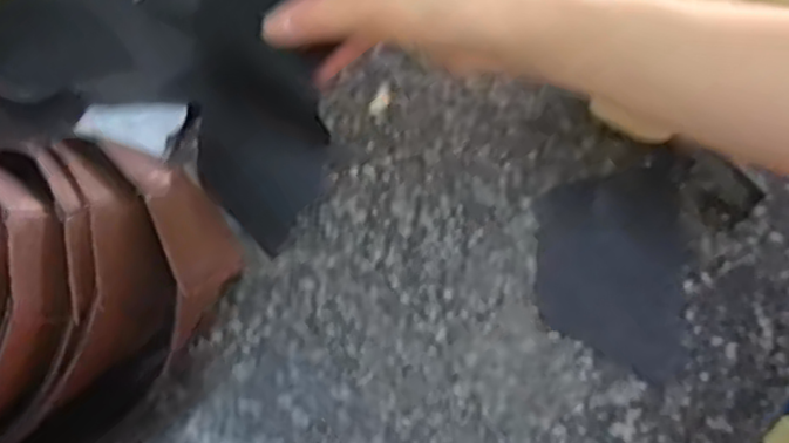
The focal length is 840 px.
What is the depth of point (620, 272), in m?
0.45
